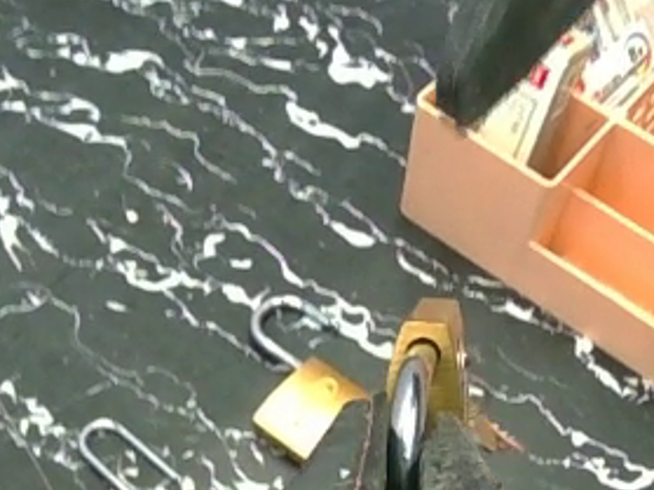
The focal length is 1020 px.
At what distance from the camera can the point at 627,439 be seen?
0.499 meters

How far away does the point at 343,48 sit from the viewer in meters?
0.660

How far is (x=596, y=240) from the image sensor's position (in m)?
0.515

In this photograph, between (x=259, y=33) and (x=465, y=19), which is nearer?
(x=465, y=19)

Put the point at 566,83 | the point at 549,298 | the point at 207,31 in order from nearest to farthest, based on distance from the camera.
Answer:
the point at 566,83 → the point at 549,298 → the point at 207,31

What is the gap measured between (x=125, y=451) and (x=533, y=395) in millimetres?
204

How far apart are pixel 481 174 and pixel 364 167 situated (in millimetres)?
103

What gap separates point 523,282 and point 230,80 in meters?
0.225

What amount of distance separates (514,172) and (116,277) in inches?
8.46

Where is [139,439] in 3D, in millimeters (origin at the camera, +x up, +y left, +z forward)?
(-93, 88, 490)

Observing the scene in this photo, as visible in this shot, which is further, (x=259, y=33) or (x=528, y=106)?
(x=259, y=33)

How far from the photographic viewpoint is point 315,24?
0.671 meters

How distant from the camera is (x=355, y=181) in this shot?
0.592 meters

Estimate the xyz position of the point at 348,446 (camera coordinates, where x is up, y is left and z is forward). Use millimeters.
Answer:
(-24, -3, 119)

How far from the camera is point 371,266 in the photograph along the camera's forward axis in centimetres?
55.7

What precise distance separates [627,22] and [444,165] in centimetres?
15.5

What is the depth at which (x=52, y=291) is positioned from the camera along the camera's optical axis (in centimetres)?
53.8

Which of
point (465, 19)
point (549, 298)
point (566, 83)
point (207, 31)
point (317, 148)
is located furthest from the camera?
point (207, 31)

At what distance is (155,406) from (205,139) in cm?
17.7

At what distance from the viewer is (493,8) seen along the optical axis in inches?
5.68

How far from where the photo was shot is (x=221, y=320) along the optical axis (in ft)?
1.747

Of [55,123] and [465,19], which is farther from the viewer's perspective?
[55,123]

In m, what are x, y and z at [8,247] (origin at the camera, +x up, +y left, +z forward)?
(-0.002, 0.167, 0.553)
